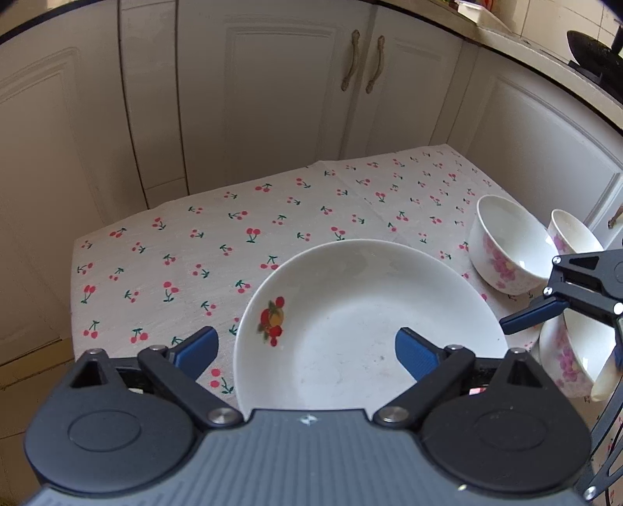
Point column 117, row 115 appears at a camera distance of 33.6 centimeters.
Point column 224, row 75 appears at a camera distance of 39.4 centimeters.
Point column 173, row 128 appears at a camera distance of 41.2 centimeters.
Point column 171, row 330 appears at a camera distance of 17.8 centimeters.
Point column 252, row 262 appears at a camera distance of 22.5 centimeters.
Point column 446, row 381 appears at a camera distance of 7.3 centimeters.
